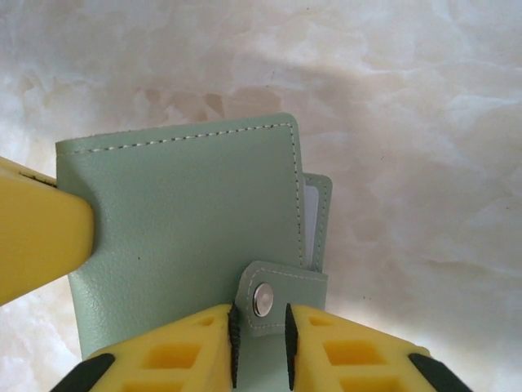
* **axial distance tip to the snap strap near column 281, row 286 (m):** 0.009
